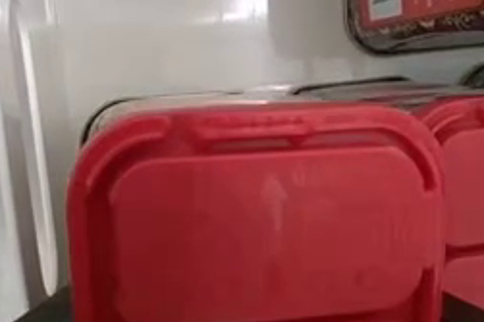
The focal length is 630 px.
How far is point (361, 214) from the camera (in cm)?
7.4
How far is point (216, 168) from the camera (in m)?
0.071
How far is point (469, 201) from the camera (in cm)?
11.0
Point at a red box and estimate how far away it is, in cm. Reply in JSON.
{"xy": [253, 213], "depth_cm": 7.3}
